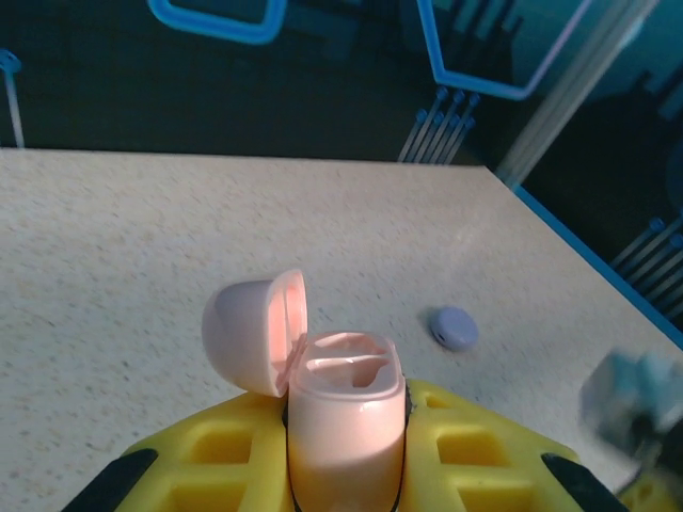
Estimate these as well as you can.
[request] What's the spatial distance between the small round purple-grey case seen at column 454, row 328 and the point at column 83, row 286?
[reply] 331 millimeters
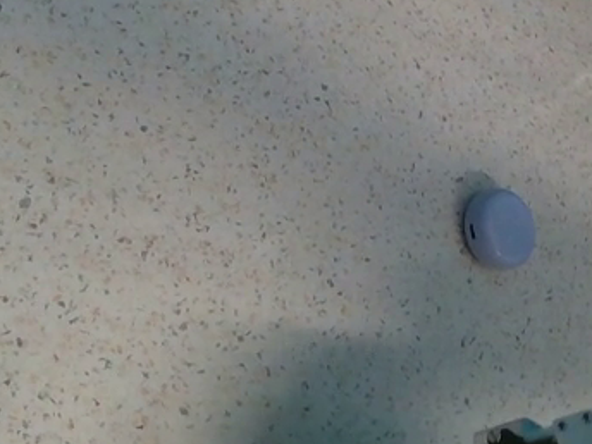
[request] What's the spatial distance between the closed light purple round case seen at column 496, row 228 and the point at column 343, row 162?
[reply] 103 millimeters
